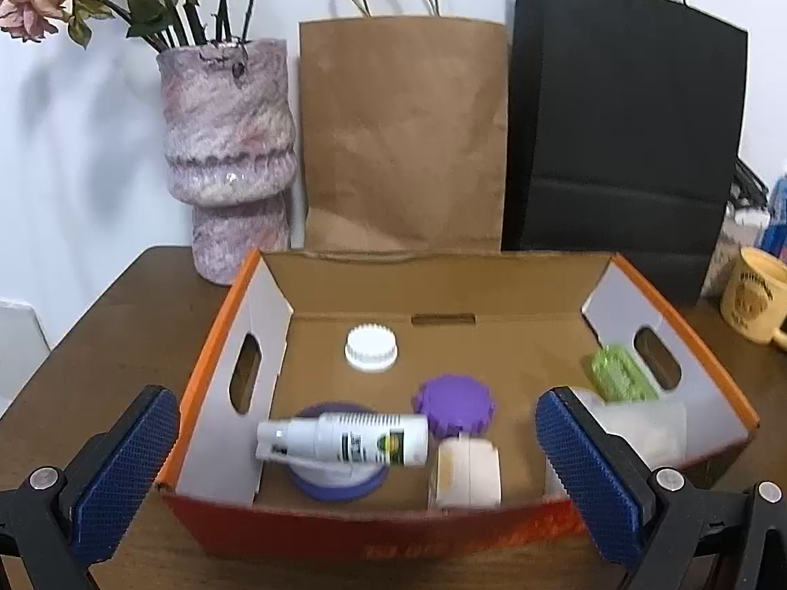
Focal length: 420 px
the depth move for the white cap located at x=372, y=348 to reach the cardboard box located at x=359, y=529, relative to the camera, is closer
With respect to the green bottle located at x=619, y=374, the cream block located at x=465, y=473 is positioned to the left in the frame.
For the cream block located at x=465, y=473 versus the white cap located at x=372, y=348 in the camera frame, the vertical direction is down.
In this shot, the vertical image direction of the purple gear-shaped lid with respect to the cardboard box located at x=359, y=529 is up.
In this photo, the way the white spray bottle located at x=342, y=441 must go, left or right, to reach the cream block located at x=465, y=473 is right.
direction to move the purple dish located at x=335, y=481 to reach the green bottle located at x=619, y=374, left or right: right
